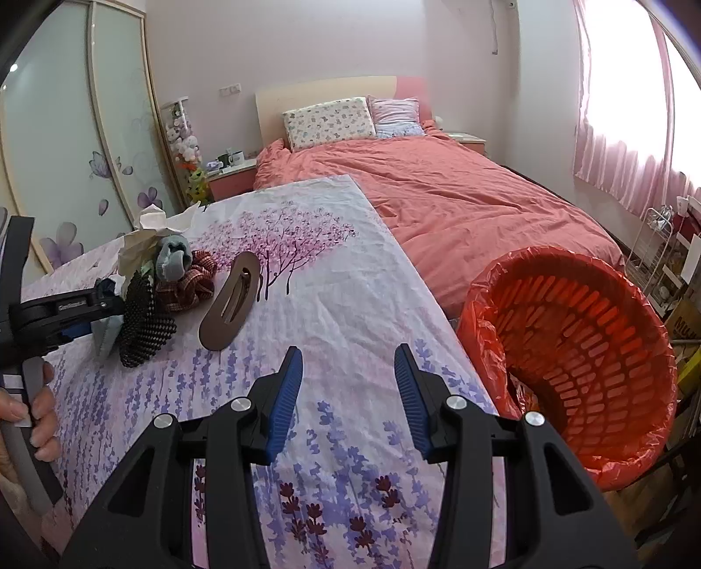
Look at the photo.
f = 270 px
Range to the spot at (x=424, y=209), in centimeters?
~89.7 cm
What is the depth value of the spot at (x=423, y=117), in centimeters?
~199.3 cm
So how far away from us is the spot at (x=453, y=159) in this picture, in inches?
~54.8 in
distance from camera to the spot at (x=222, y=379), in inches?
~6.8 in
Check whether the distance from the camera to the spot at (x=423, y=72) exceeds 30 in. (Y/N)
Y
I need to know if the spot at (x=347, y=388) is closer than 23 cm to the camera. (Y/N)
Y
